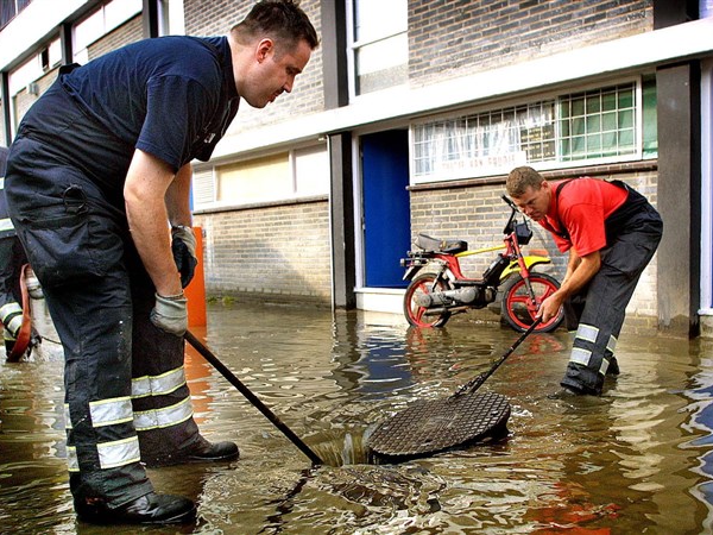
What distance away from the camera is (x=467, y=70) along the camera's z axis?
838 cm

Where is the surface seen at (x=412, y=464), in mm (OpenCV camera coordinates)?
(254, 878, 3108)

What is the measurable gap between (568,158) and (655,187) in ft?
3.51

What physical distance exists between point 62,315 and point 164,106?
34.1 inches

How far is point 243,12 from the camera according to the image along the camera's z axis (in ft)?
38.6

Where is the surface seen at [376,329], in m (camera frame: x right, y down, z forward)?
(0.23, 0.72, 8.05)

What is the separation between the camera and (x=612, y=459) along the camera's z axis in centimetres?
307

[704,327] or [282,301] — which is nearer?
[704,327]

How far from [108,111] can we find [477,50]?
6.40 m

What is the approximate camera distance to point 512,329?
7500 mm

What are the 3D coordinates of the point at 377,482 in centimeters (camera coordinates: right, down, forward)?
(9, 87, 283)

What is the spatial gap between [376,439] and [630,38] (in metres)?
5.01

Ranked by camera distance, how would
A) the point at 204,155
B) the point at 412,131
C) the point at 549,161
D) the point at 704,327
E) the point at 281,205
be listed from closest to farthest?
the point at 204,155 → the point at 704,327 → the point at 549,161 → the point at 412,131 → the point at 281,205

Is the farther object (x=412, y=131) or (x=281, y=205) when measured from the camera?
(x=281, y=205)

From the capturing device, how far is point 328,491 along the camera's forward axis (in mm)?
2770

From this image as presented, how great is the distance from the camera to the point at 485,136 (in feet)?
27.2

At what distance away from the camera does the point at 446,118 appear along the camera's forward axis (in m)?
8.72

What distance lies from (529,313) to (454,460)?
441cm

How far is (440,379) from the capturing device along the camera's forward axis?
506 cm

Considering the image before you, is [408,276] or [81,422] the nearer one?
[81,422]

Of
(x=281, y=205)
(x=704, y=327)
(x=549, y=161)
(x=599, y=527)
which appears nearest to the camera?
(x=599, y=527)

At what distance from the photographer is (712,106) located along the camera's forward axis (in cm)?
641

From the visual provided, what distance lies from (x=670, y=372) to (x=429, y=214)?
4.42 meters
